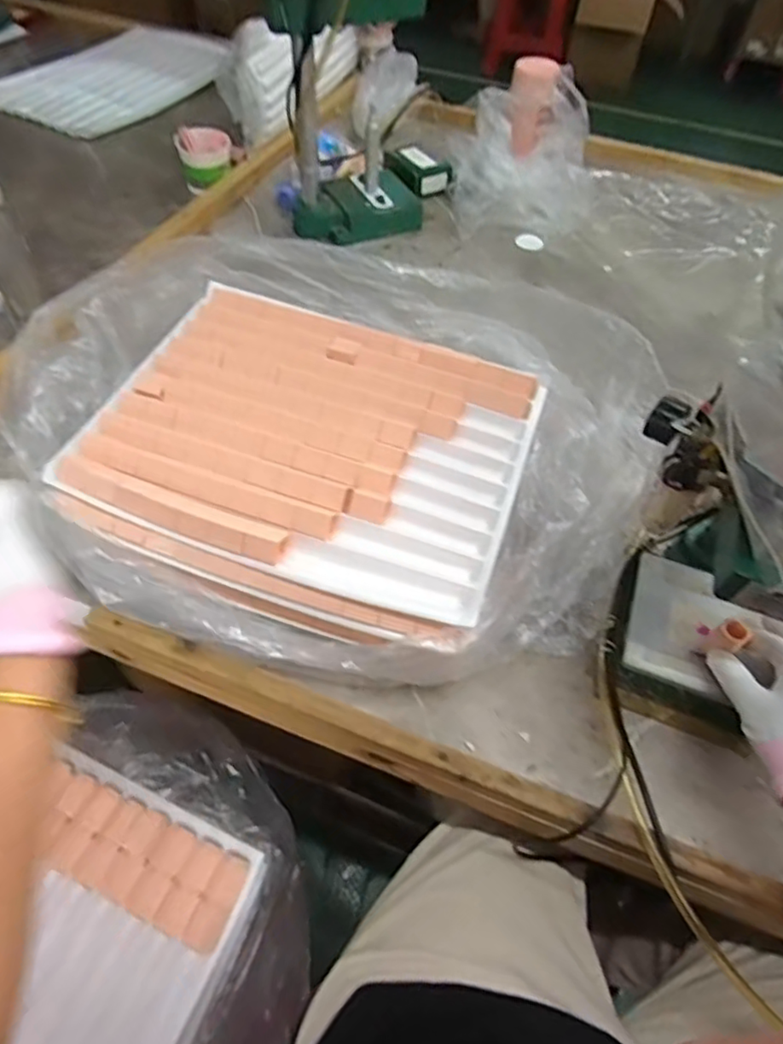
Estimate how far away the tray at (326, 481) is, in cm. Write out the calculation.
Edges: (50, 461), (486, 595)
Actual size ≈ 42.9 cm
Apparent size = √((486 − 50)² + (595 − 461)²) = 456 px
Focal length ≈ 590 px
Depth = focal length × actual size / apparent size = 590 × 42.9 / 456 = 55.5 cm
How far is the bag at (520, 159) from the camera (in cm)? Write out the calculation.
Edges: (518, 60), (518, 228)
Actual size ≈ 27.5 cm
Apparent size = 228 − 60 = 168 px
Depth = focal length × actual size / apparent size = 590 × 27.5 / 168 = 96.6 cm
